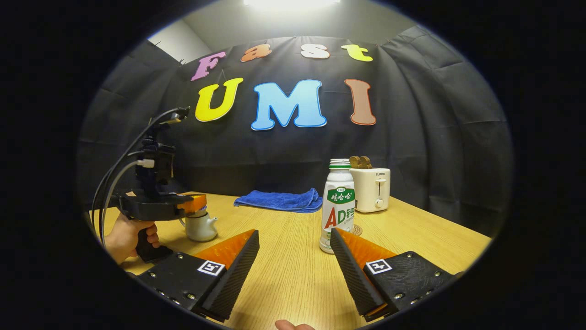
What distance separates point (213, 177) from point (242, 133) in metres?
0.305

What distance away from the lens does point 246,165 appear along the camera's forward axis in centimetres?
67.2

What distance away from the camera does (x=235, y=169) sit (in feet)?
2.230

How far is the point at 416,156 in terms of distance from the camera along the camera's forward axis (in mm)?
558

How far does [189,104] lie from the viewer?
2.104 ft

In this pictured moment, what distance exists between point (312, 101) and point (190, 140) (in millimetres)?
688

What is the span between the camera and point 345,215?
0.727ft

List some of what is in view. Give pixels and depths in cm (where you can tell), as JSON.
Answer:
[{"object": "white teapot", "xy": [200, 228], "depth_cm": 24.1}, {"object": "white water bottle", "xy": [338, 206]}]

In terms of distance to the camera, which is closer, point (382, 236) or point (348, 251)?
point (348, 251)

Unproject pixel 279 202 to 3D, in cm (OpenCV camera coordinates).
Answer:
(-5.2, 14.6, 53.4)

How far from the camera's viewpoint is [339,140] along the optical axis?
0.640m

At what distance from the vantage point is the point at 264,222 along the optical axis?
397mm

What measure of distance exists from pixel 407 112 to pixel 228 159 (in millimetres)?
1016

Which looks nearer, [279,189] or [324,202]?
[324,202]

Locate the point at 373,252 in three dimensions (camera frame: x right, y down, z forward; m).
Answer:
(0.064, 0.077, 0.086)

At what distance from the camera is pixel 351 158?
0.544 m

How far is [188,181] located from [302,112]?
2.447 feet

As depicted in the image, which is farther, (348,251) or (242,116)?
(242,116)
